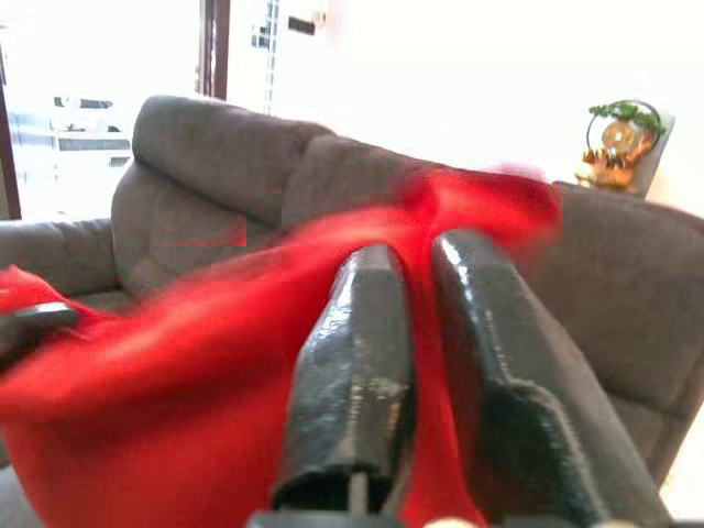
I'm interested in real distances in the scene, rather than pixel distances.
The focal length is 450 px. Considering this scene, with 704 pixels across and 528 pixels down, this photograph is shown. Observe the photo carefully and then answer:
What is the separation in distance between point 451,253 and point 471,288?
0.043 feet

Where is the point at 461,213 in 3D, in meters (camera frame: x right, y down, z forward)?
(0.025, -0.010, 0.101)

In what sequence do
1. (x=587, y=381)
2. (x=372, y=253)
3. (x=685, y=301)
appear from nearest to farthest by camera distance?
(x=587, y=381) < (x=372, y=253) < (x=685, y=301)

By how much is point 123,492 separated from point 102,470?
1.0cm

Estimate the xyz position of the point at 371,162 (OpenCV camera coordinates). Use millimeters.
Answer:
(34, -163, 754)

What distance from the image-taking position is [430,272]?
0.276 ft

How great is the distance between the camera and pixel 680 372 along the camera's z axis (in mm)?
497

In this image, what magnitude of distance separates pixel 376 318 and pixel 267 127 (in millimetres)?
907

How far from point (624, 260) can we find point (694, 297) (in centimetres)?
7.7

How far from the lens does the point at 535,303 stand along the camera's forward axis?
0.063 m

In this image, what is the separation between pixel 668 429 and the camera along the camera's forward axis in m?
0.512

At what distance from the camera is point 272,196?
88.9cm

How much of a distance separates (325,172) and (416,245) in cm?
71.9

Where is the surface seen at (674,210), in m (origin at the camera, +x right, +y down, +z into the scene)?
(0.366, -0.053, 0.497)

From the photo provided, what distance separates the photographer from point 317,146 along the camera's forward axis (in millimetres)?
825

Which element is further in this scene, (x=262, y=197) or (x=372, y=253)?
(x=262, y=197)

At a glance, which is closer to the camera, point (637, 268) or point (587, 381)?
point (587, 381)

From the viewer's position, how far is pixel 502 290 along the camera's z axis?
0.211 feet

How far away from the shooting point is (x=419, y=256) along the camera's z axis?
0.089m

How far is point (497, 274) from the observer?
0.068 metres

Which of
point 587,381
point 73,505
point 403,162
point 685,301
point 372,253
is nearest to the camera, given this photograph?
point 587,381

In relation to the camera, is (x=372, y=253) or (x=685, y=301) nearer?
(x=372, y=253)

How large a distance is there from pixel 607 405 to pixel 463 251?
0.103 ft
